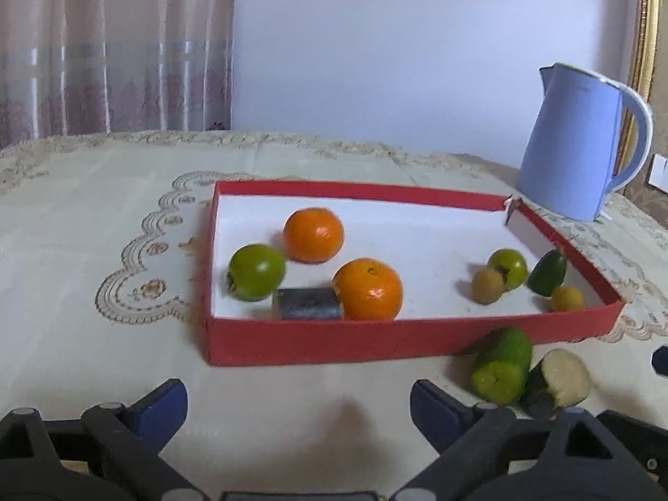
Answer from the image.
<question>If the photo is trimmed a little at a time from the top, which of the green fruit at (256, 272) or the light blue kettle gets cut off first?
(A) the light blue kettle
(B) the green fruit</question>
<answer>A</answer>
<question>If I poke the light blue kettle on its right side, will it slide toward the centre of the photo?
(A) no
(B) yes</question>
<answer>B</answer>
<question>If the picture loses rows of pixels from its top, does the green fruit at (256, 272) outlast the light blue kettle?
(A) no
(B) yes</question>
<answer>B</answer>
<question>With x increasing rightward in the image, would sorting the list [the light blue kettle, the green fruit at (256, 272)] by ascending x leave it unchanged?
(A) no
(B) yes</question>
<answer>A</answer>
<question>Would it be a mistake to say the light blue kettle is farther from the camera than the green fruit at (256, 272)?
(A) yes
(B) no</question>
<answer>B</answer>
